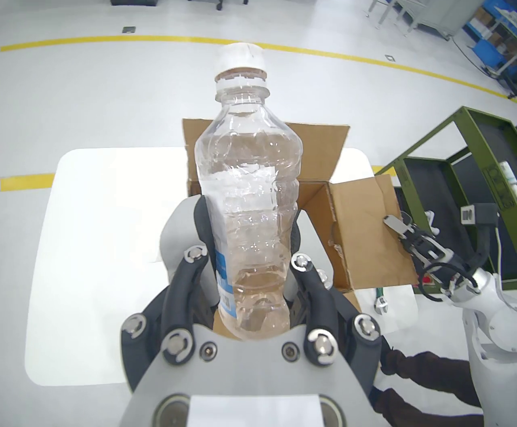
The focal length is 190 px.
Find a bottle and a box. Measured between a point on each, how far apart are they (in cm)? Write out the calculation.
Bottle: at (248, 155), depth ≈ 10.4 cm
Box: at (366, 255), depth ≈ 38.6 cm
Offset in the image plane ≈ 26.2 cm
Depth offset = 38.6 - 10.4 = 28.2 cm
Distance = √(offset in the image plane² + depth offset²) = √(26.2² + 28.2²) = 38.5 cm
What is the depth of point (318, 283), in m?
0.083
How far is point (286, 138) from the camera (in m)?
0.105
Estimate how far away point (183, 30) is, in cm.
172.8
